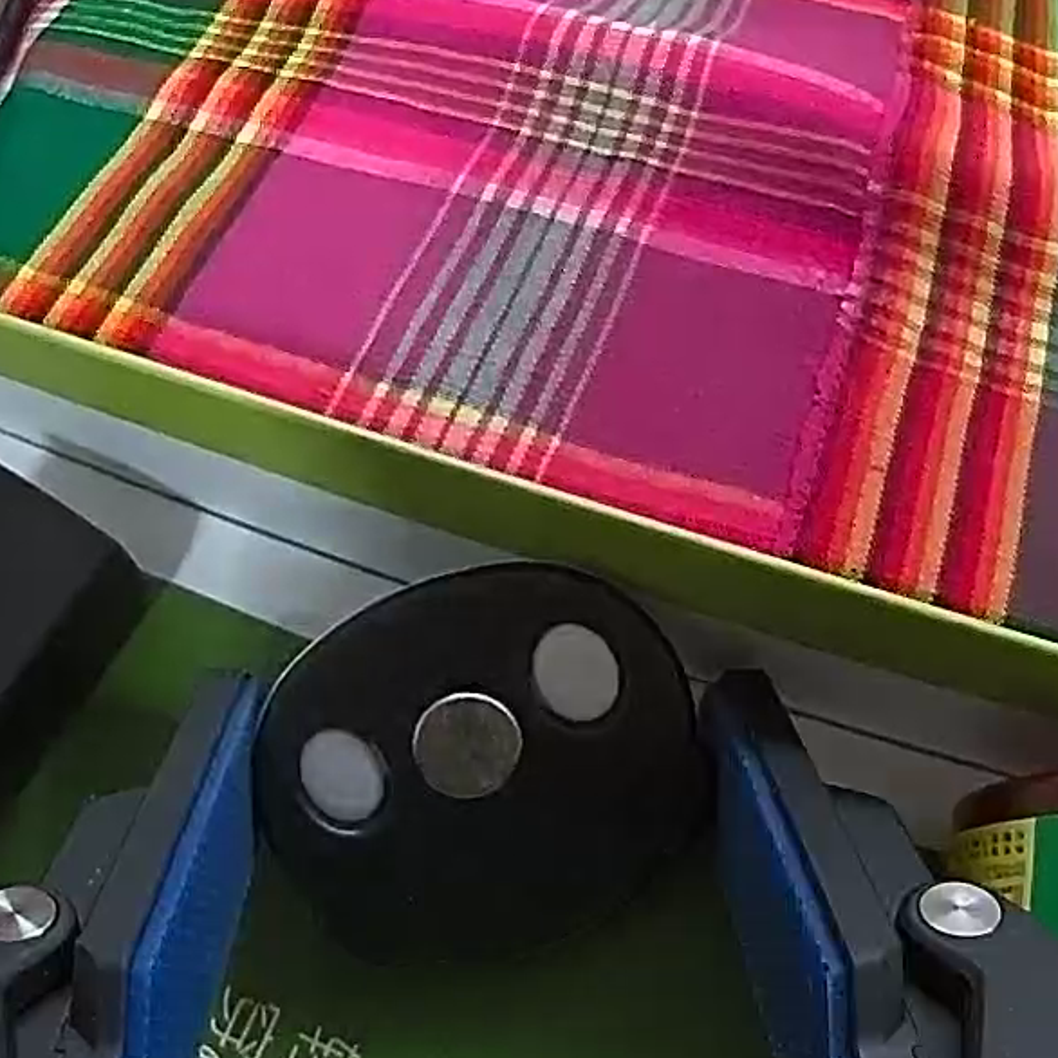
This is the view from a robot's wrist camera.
**Question:** Is a gripper opening of 3 cm too small to fit around the round black key fob? Answer yes or no.
**Answer:** yes

**Question:** With the round black key fob as the goal, is the required motion of the green-rimmed box tray seen at (192, 401) to the left or to the right in the image?
**Answer:** right

**Question:** With the green-rimmed box tray seen at (192, 401) as the fixed target, is the round black key fob moved down or up in the image?
**Answer:** up

